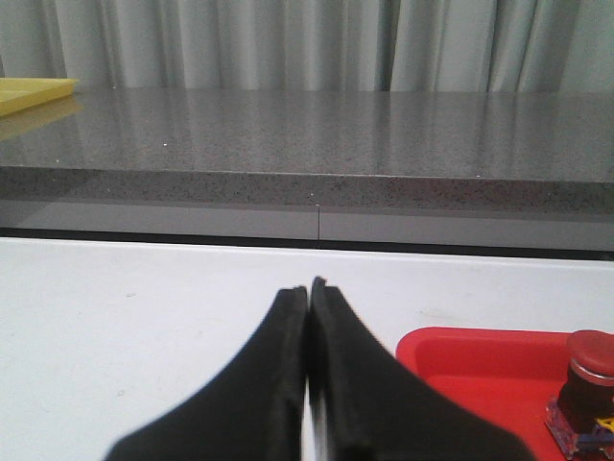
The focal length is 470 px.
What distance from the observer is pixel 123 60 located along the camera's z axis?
3.500 feet

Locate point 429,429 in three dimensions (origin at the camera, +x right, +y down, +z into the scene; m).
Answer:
(0.016, 0.029, 0.063)

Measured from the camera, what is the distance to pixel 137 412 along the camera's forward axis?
345 millimetres

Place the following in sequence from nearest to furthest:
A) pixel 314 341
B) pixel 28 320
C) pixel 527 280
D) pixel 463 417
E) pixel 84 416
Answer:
pixel 463 417
pixel 314 341
pixel 84 416
pixel 28 320
pixel 527 280

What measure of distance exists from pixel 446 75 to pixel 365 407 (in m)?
1.02

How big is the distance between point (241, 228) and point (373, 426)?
0.52 metres

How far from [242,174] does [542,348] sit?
34.5cm

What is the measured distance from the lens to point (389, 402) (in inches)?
2.73

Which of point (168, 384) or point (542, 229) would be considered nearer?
point (168, 384)

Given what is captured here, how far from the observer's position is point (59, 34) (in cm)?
104.6

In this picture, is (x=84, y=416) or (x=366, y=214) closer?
(x=84, y=416)

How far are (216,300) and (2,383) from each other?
7.34 inches

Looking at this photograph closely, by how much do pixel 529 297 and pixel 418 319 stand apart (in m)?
0.12

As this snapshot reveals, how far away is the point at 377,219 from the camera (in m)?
0.56

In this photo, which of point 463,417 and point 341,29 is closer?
point 463,417

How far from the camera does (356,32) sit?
39.39 inches

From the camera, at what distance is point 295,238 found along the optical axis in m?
0.58

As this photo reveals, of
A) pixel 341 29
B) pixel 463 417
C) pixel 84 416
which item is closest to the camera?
pixel 463 417

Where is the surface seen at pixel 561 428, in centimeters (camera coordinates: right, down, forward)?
(16.2, 14.0, 30.3)

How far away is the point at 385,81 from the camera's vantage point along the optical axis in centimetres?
103.6

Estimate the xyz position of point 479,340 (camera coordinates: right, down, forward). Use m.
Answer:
(0.134, 0.102, 0.370)

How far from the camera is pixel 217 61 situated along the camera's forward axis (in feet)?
3.55

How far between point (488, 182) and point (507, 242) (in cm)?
8.7
